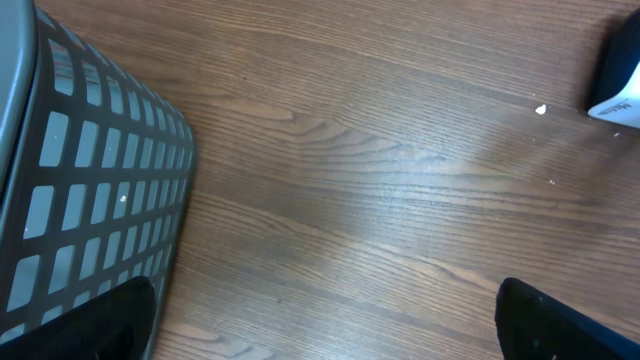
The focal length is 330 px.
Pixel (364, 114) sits 385 mm from the camera.
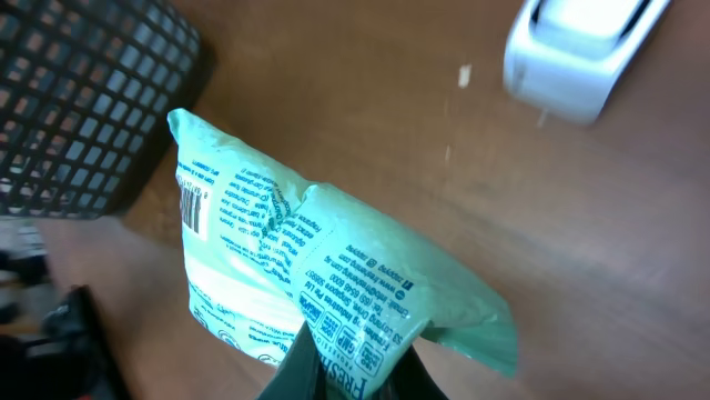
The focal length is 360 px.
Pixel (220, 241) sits 95 mm from the camera.
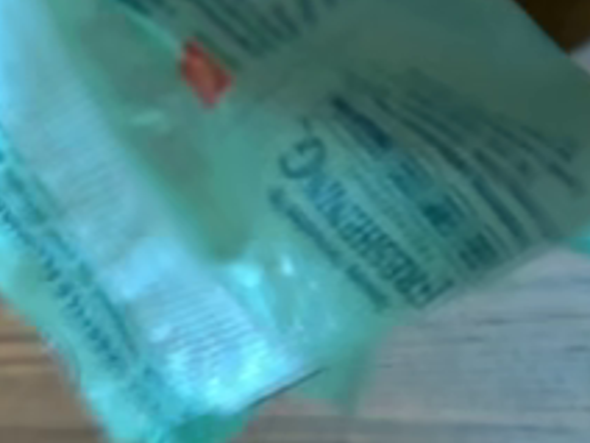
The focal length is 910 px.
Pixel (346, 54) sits 85 mm from the camera.
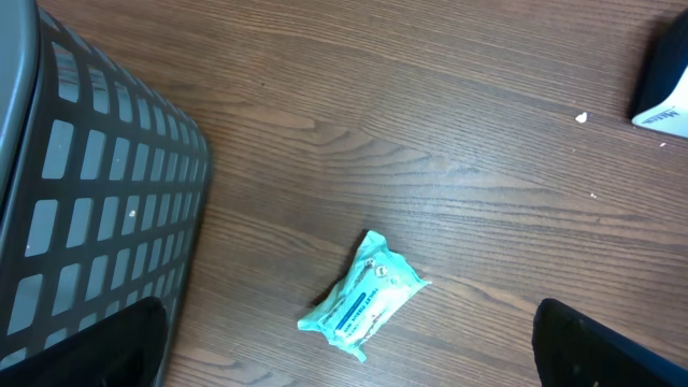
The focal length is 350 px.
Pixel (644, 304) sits 374 mm from the camera.
